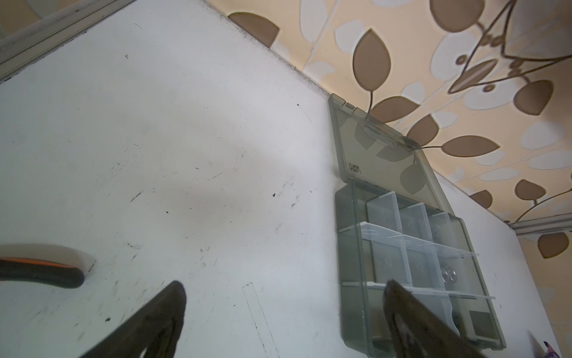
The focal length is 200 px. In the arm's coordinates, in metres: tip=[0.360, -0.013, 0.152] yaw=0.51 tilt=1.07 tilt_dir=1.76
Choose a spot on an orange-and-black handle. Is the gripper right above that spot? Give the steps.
Orange-and-black handle: at (66, 272)
Spot straight below the gripper: (217, 296)
Error right in the picture ≈ -0.117 m
Error up in the picture ≈ 0.015 m
Picture right, in the arm's axes = (cos(yaw), sin(yaw)) = (cos(0.51), sin(0.51)) = (0.873, 0.488)
Picture up, in the arm's axes = (-sin(yaw), cos(yaw)) = (-0.488, 0.873)
Move = error right · picture right + error up · picture up = -0.117 · (0.873, 0.488) + 0.015 · (-0.488, 0.873) = (-0.109, -0.044) m
Target = tip + move = (0.360, -0.013) + (-0.109, -0.044) = (0.251, -0.057) m
Length of the move = √((-0.109)² + (-0.044)²) = 0.118 m
Lined up (within 0.02 m)? 0.118 ≥ 0.02, so no
